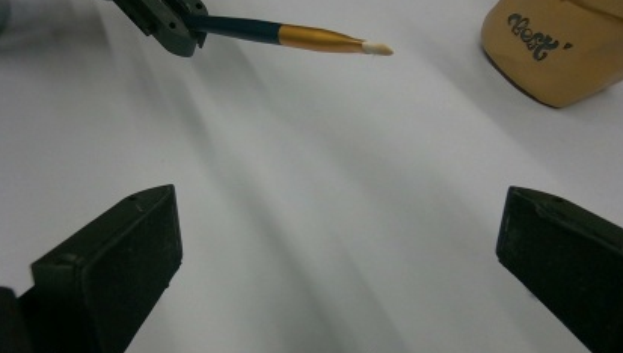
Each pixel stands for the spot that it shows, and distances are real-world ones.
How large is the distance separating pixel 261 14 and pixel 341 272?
202 mm

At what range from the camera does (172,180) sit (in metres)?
0.180

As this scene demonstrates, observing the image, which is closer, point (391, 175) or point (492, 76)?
point (391, 175)

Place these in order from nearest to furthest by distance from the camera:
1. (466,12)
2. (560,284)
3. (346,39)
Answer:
(560,284) → (346,39) → (466,12)

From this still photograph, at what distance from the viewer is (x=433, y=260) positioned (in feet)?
0.506

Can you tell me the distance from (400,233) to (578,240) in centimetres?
9.5

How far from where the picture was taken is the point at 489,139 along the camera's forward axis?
7.35 inches

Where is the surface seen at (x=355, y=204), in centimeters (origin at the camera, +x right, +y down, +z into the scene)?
(2.3, 1.4, 17.0)

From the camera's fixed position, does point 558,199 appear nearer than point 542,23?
Yes

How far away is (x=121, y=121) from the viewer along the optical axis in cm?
20.2

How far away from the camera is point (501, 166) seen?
17.8 centimetres

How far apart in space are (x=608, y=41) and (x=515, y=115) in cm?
5.2

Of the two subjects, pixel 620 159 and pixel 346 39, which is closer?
pixel 346 39

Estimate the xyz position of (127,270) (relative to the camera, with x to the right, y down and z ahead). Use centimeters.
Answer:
(-3.6, 1.9, 6.4)

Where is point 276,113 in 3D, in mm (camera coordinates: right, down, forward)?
(-21, -38, 201)

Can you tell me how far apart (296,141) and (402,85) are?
0.259 ft

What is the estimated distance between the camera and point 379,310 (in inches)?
5.68

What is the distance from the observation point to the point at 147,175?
18.2 cm

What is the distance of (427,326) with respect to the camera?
0.460ft

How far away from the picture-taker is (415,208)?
167 mm

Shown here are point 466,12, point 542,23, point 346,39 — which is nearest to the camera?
point 346,39

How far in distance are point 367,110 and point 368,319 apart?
0.117 meters

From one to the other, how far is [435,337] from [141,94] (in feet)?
0.712
